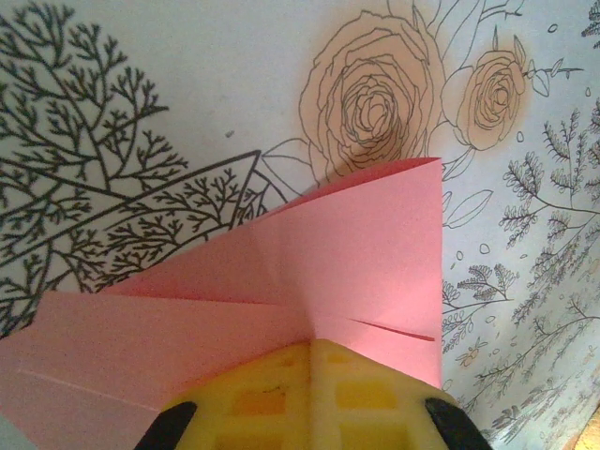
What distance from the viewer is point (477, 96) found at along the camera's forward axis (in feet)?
0.310

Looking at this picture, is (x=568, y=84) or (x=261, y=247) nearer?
(x=261, y=247)

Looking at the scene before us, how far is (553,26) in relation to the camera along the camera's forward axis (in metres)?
0.102

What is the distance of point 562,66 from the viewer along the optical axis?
110 mm

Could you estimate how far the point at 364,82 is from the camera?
0.075m

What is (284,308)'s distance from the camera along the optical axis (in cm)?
8.4

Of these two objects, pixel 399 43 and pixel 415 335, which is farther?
pixel 415 335

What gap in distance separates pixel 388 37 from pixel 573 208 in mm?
123

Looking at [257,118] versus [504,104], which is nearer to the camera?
[257,118]

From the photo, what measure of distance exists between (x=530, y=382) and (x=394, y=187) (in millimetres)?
170

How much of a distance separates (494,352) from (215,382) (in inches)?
5.19

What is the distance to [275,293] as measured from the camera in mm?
81

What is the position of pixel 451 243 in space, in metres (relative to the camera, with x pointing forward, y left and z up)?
(0.110, -0.045, -0.005)

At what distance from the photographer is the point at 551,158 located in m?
0.125

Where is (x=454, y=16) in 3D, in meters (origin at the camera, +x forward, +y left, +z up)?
(0.081, -0.034, 0.047)

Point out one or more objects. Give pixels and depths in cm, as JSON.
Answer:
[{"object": "pink folds", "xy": [356, 253], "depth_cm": 8.9}]

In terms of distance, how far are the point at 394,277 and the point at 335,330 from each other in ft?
0.071

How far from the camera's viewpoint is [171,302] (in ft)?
0.226
